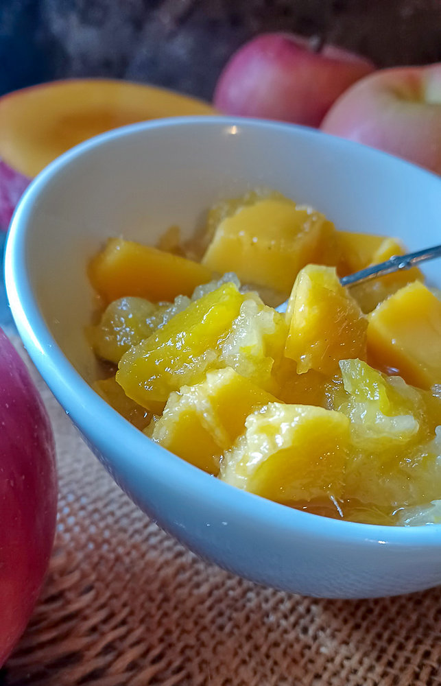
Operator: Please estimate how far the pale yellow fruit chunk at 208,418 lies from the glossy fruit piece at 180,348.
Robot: Close to 26 millimetres.
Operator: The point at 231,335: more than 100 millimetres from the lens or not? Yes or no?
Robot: Yes.
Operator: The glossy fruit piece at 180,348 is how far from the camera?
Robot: I'd estimate 231 millimetres.
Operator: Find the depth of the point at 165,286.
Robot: The point at 165,286 sits about 271 millimetres away.
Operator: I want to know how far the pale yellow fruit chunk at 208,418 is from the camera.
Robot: The pale yellow fruit chunk at 208,418 sits about 211 millimetres away.
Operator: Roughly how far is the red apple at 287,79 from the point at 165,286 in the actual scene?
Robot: Approximately 173 millimetres.
